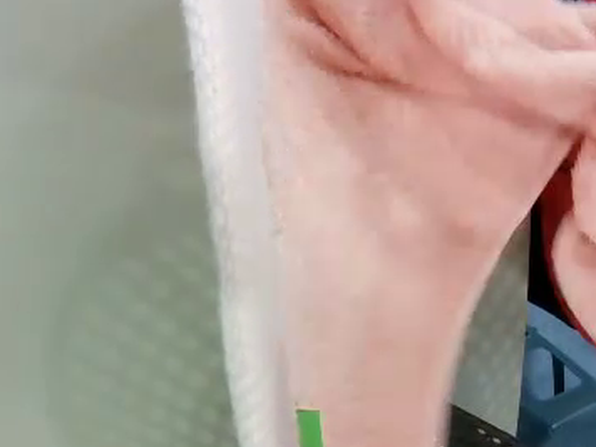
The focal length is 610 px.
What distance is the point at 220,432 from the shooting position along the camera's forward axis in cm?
48.8

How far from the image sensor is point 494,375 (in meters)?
0.557

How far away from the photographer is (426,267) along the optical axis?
42.9 centimetres

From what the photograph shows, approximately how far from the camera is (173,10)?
434mm

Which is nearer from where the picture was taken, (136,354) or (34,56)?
(34,56)

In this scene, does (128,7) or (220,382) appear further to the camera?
(220,382)

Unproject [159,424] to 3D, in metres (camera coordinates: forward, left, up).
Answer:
(0.473, 0.114, -0.166)

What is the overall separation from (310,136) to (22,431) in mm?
330

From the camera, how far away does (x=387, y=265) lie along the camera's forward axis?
1.402 feet

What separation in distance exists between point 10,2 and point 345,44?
0.250 metres

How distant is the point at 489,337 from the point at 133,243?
0.336m

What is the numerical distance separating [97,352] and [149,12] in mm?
267

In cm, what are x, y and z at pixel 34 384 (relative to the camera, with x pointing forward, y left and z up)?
(44.1, 21.2, -12.6)

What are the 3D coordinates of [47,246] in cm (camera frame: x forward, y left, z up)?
(43.2, 18.9, -1.5)

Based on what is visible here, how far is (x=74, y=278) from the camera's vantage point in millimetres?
440

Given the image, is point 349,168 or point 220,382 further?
point 220,382

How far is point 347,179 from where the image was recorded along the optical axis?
428 millimetres

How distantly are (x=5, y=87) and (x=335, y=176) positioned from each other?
9.95 inches

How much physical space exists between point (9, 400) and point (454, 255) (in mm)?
368

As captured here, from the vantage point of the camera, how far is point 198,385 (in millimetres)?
478

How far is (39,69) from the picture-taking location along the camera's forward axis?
0.413 metres
